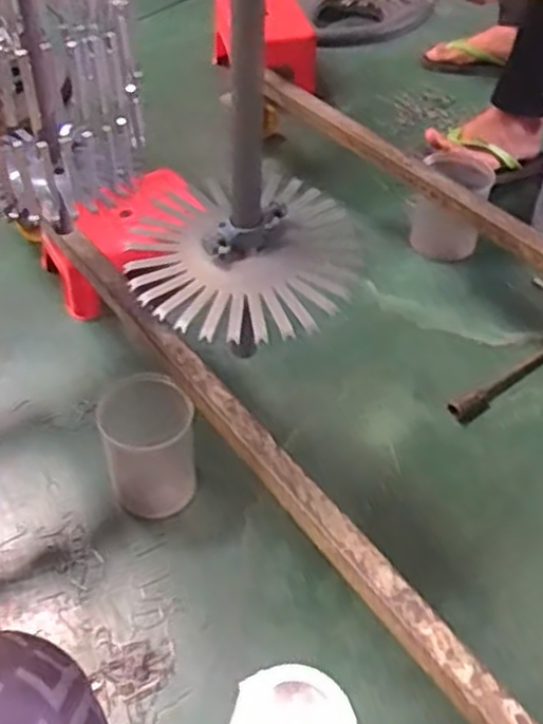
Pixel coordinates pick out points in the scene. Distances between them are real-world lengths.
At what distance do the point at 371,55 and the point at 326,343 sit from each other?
3.164 ft

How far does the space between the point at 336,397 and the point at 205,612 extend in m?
0.31

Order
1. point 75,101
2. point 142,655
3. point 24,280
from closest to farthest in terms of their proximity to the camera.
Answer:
point 75,101, point 142,655, point 24,280

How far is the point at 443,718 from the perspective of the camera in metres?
0.79

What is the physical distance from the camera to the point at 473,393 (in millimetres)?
1055

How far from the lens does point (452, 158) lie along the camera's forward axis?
124.8 cm

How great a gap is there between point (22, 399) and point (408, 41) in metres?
1.31

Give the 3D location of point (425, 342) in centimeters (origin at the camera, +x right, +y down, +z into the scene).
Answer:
(20.8, -3.0, 111.9)

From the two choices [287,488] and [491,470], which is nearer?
[287,488]

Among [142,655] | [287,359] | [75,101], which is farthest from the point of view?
[287,359]

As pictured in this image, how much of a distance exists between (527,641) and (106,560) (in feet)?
1.45

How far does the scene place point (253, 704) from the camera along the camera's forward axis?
0.62 metres

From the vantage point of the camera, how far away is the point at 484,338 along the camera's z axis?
1.13 meters

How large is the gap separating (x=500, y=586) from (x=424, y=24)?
1378 mm

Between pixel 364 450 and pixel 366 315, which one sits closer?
pixel 364 450

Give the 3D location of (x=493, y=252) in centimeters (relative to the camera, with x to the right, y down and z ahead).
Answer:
(34.6, -17.4, 127.5)

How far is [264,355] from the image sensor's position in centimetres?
105.3

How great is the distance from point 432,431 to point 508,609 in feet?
0.70

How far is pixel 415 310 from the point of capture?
45.56 inches

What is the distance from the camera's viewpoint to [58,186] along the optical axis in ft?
2.67

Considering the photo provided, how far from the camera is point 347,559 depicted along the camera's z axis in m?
0.73

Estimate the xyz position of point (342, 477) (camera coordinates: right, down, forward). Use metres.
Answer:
(0.081, 0.132, 0.966)
